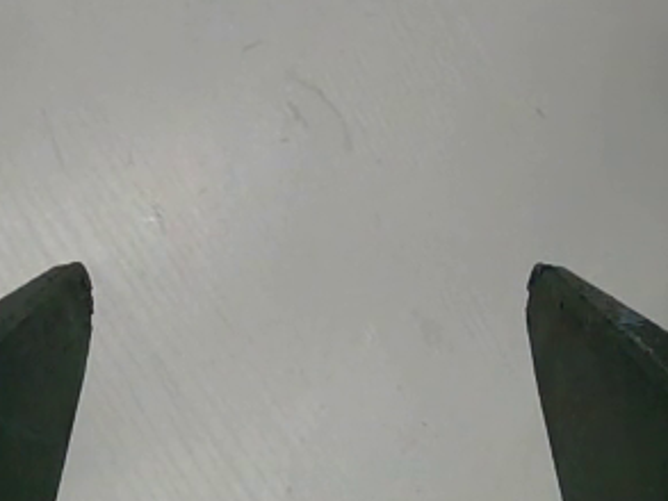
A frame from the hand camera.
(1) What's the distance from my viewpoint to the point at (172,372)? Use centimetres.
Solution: 35.7
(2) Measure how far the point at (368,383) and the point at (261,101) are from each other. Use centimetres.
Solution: 13.3
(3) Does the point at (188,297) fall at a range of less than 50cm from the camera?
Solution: yes
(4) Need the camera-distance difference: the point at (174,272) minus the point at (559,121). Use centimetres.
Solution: -10.9
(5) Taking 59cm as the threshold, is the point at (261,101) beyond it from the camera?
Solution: no
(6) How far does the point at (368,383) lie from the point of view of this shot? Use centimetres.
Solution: 40.1
